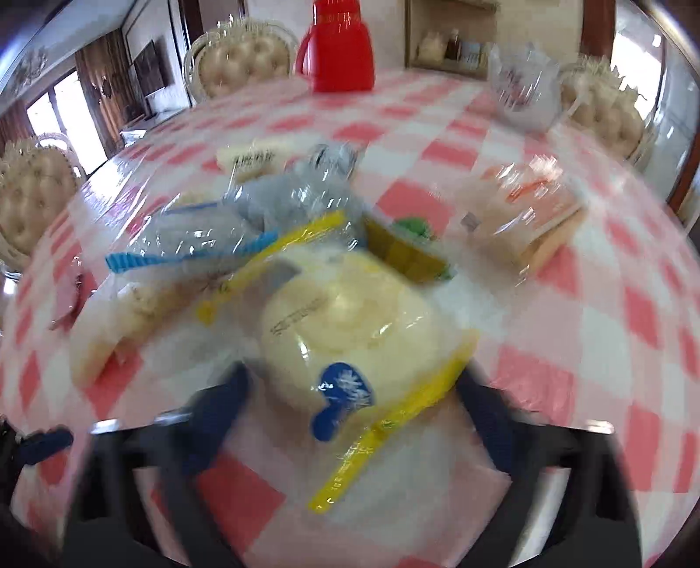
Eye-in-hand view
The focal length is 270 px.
[request] Figure out the depth difference between the spot at x=409, y=414 and the closer spot at x=530, y=424
I need it in cm.
[reply] around 2.4 centimeters
[request] Straight-line distance, the spot at x=510, y=304 to the spot at x=409, y=414 in cm?
[reply] around 9.5 centimeters
[request] Report the depth value at the spot at x=184, y=158. I need it in cm.
[reply] around 28.9 centimeters
[request] Check the photo: how much farther is the spot at x=190, y=117 than the spot at x=435, y=145 in cm?
[reply] around 20.0 centimeters
[request] Find the depth of the spot at x=510, y=304. I need it in cm.
[reply] around 13.7 centimeters
[request] The spot at x=435, y=145 to the spot at x=185, y=159, how far in cm?
[reply] around 32.4 centimeters
[request] If I'm looking through this camera, how far away is the spot at x=185, y=159 in cm?
[reply] around 28.5 centimeters
